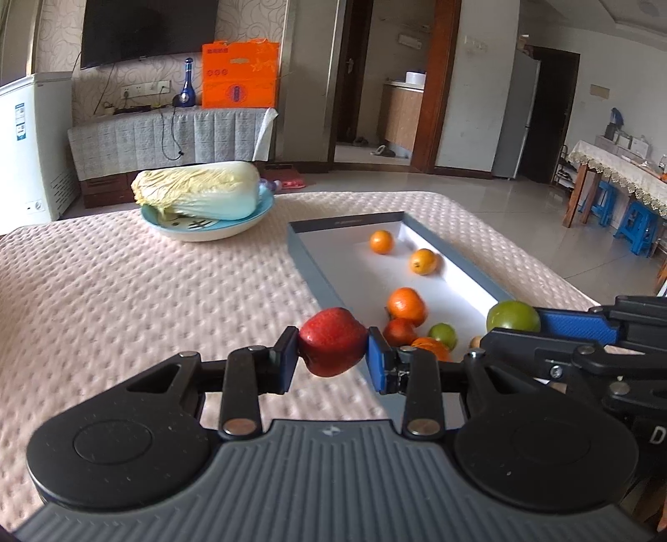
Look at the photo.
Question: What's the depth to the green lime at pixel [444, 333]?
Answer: About 25.2 centimetres.

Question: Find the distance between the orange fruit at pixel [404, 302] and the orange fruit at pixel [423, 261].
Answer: Approximately 10.1 centimetres.

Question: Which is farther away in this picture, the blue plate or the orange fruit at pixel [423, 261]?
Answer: The more distant is the blue plate.

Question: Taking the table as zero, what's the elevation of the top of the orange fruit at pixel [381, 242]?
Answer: It reaches 3.0 centimetres.

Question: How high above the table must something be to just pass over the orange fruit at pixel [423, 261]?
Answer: It reaches 3.0 centimetres.

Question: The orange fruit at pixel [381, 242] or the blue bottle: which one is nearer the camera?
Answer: That's the orange fruit.

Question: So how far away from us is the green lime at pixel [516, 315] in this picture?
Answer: Roughly 12.0 centimetres from the viewpoint.

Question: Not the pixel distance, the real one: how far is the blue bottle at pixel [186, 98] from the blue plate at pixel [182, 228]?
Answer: Around 159.3 centimetres, point to point.

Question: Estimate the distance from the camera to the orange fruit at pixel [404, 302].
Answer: Depth: 27.0 centimetres.

